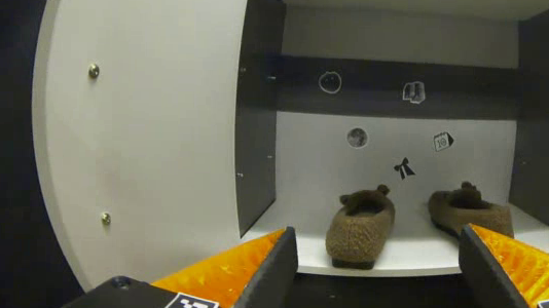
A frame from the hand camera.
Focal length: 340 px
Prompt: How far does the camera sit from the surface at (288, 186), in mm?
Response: 723 millimetres

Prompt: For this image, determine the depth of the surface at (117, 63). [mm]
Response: 197 millimetres

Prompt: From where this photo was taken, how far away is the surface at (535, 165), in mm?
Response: 472 millimetres

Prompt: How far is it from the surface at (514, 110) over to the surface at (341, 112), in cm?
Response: 36.3 centimetres

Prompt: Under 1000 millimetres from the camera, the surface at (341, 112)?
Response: Yes

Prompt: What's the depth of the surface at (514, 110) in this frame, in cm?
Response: 52.9 centimetres

